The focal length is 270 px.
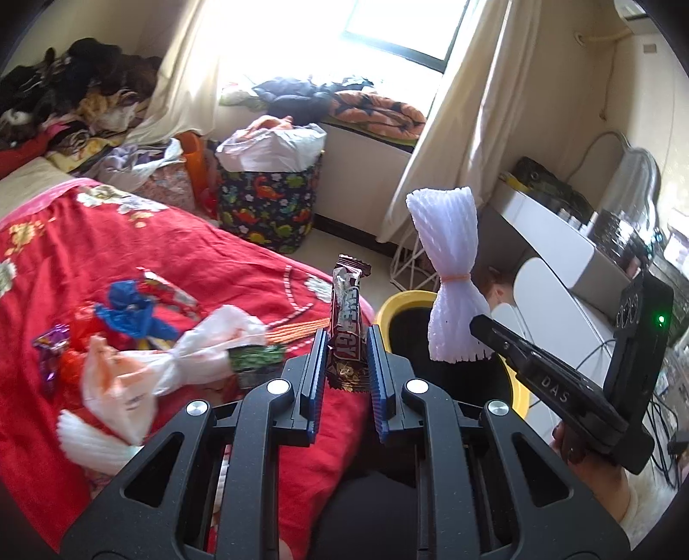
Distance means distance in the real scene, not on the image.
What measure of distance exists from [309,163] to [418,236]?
0.623m

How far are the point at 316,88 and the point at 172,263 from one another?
1413mm

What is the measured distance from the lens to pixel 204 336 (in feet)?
0.651

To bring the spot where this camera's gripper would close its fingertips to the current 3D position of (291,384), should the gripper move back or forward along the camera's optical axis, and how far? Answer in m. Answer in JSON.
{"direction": "back", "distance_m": 0.050}

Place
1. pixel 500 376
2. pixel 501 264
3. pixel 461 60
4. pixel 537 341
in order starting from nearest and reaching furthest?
pixel 500 376 → pixel 537 341 → pixel 461 60 → pixel 501 264

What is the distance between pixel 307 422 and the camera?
6.9 centimetres

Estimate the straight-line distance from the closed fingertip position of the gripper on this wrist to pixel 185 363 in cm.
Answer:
14.2

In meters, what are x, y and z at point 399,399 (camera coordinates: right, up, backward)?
(0.018, -0.040, -0.077)

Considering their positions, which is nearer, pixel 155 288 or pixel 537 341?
pixel 155 288

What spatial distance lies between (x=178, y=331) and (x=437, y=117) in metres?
1.296

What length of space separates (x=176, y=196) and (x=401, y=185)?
1187 mm

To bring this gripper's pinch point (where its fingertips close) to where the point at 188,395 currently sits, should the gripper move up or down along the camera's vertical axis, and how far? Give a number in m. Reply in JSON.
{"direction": "down", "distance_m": 0.067}

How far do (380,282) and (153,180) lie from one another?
1.305m

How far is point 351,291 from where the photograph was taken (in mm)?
135

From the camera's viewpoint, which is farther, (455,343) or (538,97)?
(538,97)

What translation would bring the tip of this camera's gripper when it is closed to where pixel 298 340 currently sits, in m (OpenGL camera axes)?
(-0.052, -0.042, -0.165)

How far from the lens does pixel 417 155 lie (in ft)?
3.798

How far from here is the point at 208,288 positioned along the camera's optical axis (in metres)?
0.317

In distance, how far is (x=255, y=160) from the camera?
39.90 inches

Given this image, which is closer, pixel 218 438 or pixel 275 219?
pixel 218 438

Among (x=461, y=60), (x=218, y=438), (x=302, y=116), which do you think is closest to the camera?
(x=218, y=438)

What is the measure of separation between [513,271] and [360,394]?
1.490m

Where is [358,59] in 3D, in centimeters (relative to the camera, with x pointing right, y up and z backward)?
(11.4, 170.2, -159.6)

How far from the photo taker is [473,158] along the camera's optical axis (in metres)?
1.029

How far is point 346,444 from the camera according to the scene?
22.5 cm

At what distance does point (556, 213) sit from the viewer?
964mm

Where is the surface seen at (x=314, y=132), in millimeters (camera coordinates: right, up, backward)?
(-147, 696, -1169)
